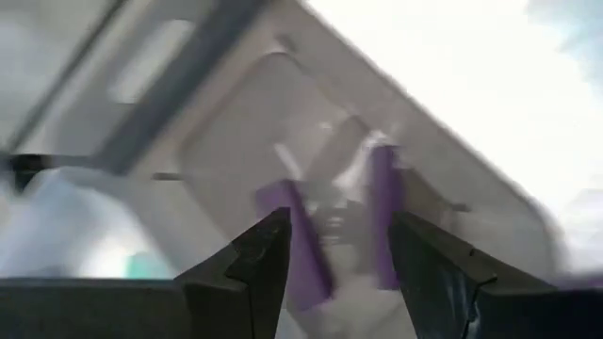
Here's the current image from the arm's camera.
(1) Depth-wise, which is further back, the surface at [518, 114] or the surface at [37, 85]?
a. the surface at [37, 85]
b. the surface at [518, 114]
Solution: a.
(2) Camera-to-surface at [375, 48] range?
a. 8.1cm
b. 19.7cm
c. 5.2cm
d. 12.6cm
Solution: b.
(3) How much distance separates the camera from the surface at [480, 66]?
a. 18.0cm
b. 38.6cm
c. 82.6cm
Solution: a.
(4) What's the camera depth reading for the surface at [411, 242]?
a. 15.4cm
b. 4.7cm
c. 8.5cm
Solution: c.
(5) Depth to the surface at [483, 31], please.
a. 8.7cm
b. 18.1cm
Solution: b.
